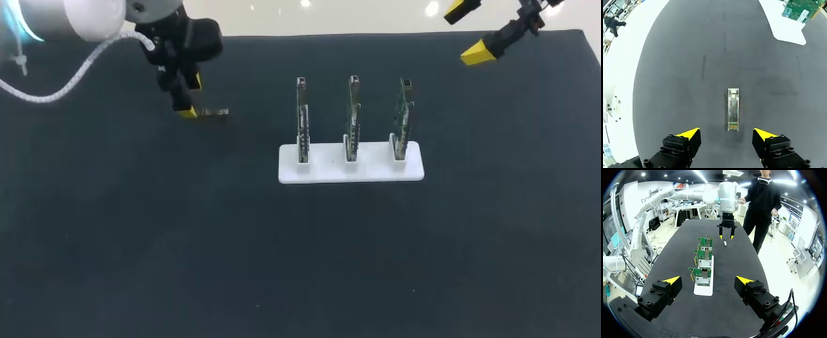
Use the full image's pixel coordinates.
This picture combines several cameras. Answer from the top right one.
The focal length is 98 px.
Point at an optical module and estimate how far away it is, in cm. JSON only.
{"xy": [733, 109], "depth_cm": 13.0}
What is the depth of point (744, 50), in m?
0.143
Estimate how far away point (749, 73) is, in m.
0.138
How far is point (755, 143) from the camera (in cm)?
9.5
